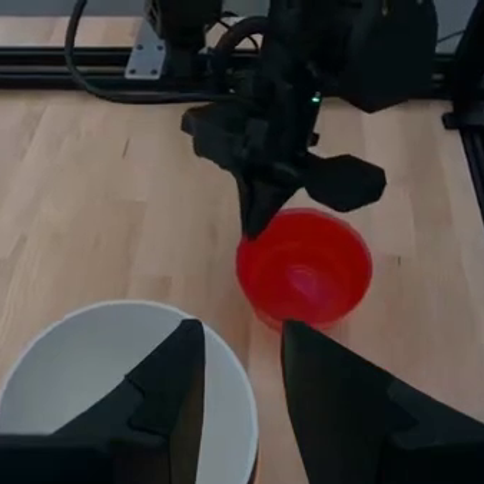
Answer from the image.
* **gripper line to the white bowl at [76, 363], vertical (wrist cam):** down by 11.4 cm
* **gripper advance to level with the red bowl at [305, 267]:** 32.5 cm
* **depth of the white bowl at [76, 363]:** 31.1 cm
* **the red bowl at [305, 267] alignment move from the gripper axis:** right by 8.6 cm, then down by 10.3 cm
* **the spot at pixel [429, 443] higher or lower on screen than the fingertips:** lower
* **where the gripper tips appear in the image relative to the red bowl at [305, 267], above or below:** below
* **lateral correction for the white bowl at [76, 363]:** left by 9.7 cm
